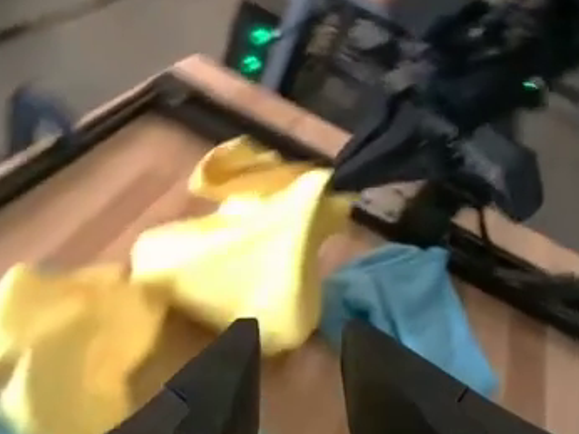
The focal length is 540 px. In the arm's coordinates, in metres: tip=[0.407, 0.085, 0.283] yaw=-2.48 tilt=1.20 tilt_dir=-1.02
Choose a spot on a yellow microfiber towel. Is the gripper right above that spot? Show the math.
Yellow microfiber towel: pixel (230, 262)
Spot straight below the gripper: below the image
Gap right in the image ~ 0.020 m
Gap up in the image ~ 0.215 m
Image right, in the arm's axes = (cos(yaw), sin(yaw)) = (cos(-2.48), sin(-2.48)) = (-0.789, -0.614)
Image up, in the arm's axes = (-sin(yaw), cos(yaw)) = (0.614, -0.789)
Move = gap right * image right + gap up * image up = 0.020 * (-0.789, -0.614) + 0.215 * (0.614, -0.789) = (0.116, -0.182) m
Goal = tip + move = (0.407, 0.085) + (0.116, -0.182) = (0.523, -0.097) m
Length of the move = sqrt(0.116**2 + (-0.182)**2) = 0.216 m
Lined up (within 0.02 m)? 0.216 >= 0.02, so no
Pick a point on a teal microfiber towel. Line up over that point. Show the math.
Teal microfiber towel: pixel (390, 290)
Spot straight below the gripper: below the image
Gap right in the image ~ 0.195 m
Gap up in the image ~ 0.299 m
Image right, in the arm's axes = (cos(yaw), sin(yaw)) = (cos(-2.48), sin(-2.48)) = (-0.789, -0.614)
Image up, in the arm's axes = (-sin(yaw), cos(yaw)) = (0.614, -0.789)
Move = gap right * image right + gap up * image up = 0.195 * (-0.789, -0.614) + 0.299 * (0.614, -0.789) = (0.030, -0.356) m
Goal = tip + move = (0.407, 0.085) + (0.030, -0.356) = (0.437, -0.271) m
Length of the move = sqrt(0.030**2 + (-0.356)**2) = 0.357 m
Already lined up (within 0.02 m)? 0.357 >= 0.02, so no
